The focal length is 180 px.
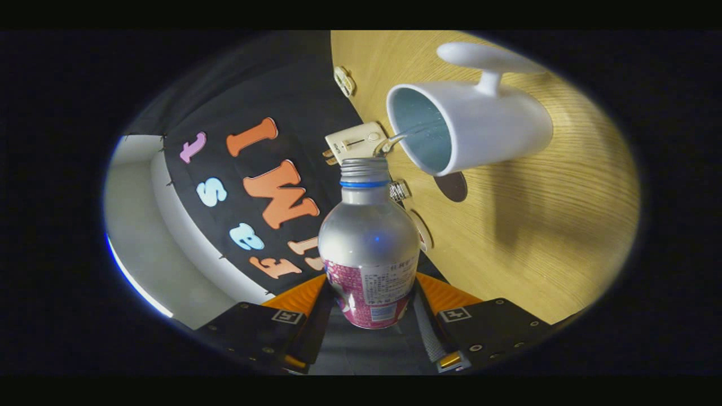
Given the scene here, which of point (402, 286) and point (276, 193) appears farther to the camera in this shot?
point (276, 193)

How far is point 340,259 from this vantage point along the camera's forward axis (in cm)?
9.9

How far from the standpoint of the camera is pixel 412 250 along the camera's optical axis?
105 mm

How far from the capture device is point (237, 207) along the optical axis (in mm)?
869

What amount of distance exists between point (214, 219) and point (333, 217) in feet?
3.938

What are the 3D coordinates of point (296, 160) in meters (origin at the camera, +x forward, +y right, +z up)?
(0.819, -0.329, 0.275)

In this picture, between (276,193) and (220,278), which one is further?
(220,278)

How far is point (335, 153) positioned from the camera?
0.483m

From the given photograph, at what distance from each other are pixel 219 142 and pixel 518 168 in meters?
1.113

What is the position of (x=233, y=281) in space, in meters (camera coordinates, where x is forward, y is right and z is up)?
(1.272, -1.225, -0.760)

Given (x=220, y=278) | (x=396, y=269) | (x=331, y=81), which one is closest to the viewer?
(x=396, y=269)

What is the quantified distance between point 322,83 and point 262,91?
1.000ft

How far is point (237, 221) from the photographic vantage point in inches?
35.84

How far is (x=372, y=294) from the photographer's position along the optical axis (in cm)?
10.5

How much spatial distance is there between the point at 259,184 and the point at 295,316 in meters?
0.944

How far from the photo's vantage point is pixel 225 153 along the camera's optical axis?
70.6 cm

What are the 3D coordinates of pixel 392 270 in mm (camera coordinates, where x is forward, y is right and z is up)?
(100, 15, -39)

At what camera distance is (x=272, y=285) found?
123.0cm

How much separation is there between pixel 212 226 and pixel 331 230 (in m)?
1.257

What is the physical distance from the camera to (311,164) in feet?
2.767

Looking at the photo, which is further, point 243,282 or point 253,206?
point 243,282

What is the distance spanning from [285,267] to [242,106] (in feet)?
3.840

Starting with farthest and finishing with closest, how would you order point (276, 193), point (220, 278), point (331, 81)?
point (220, 278)
point (276, 193)
point (331, 81)
